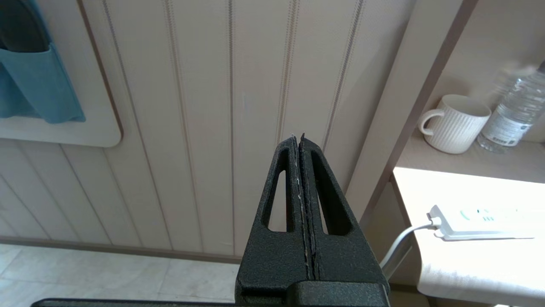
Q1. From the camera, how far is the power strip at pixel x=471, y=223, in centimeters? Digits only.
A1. 39.6

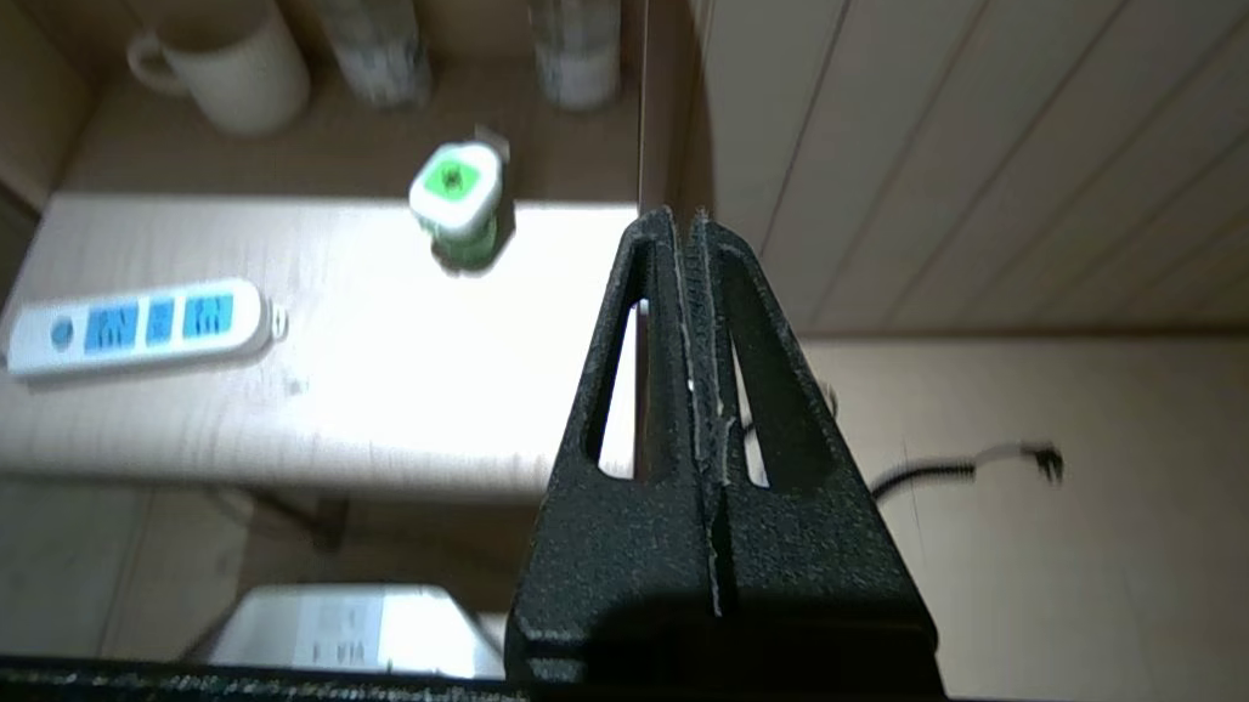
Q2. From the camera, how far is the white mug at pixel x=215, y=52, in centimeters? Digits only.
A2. 55.5

